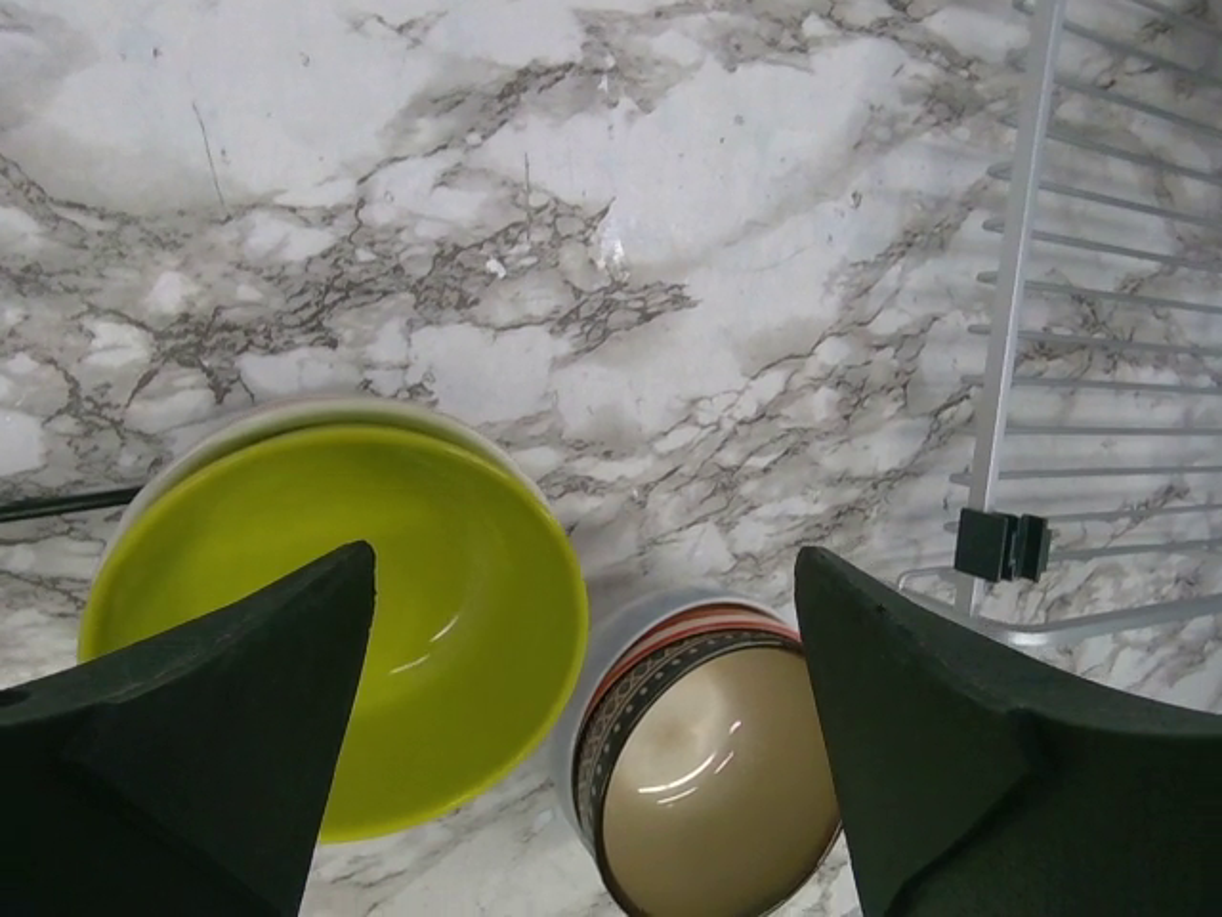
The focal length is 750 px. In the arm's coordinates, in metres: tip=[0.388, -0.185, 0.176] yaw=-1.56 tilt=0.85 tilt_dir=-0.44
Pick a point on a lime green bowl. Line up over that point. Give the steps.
Lime green bowl: pixel (478, 640)
Going straight down, the gripper lands at: (512, 522)
Error right in the image ≈ 0.001 m
Error up in the image ≈ -0.044 m
Image right, in the arm's axes = (cos(yaw), sin(yaw)) = (cos(-1.56), sin(-1.56)) = (0.011, -1.000)
Image up, in the arm's axes = (-sin(yaw), cos(yaw)) = (1.000, 0.011)
Move = error right × image right + error up × image up = 0.001 × (0.011, -1.000) + (-0.044) × (1.000, 0.011) = (-0.044, -0.001) m
Target = tip + move = (0.388, -0.185) + (-0.044, -0.001) = (0.344, -0.186) m
Distance to move = √((-0.044)² + (-0.001)²) = 0.044 m
Already lined up (within 0.02 m)? 0.044 ≥ 0.02, so no
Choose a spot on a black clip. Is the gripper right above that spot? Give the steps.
Black clip: pixel (999, 545)
Going straight down, the gripper lands at: (512, 522)
Error right in the image ≈ 0.235 m
Error up in the image ≈ -0.039 m
Image right, in the arm's axes = (cos(yaw), sin(yaw)) = (cos(-1.56), sin(-1.56)) = (0.011, -1.000)
Image up, in the arm's axes = (-sin(yaw), cos(yaw)) = (1.000, 0.011)
Move = error right × image right + error up × image up = 0.235 × (0.011, -1.000) + (-0.039) × (1.000, 0.011) = (-0.036, -0.235) m
Target = tip + move = (0.388, -0.185) + (-0.036, -0.235) = (0.352, -0.420) m
Distance to move = √((-0.036)² + (-0.235)²) = 0.238 m
Lined up (within 0.02 m)? 0.238 ≥ 0.02, so no
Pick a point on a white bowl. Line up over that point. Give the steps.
White bowl: pixel (634, 619)
Going straight down, the gripper lands at: (512, 522)
Error right in the image ≈ 0.068 m
Error up in the image ≈ -0.056 m
Image right, in the arm's axes = (cos(yaw), sin(yaw)) = (cos(-1.56), sin(-1.56)) = (0.011, -1.000)
Image up, in the arm's axes = (-sin(yaw), cos(yaw)) = (1.000, 0.011)
Move = error right × image right + error up × image up = 0.068 × (0.011, -1.000) + (-0.056) × (1.000, 0.011) = (-0.055, -0.069) m
Target = tip + move = (0.388, -0.185) + (-0.055, -0.069) = (0.333, -0.254) m
Distance to move = √((-0.055)² + (-0.069)²) = 0.088 m
Already lined up (within 0.02 m)? 0.088 ≥ 0.02, so no
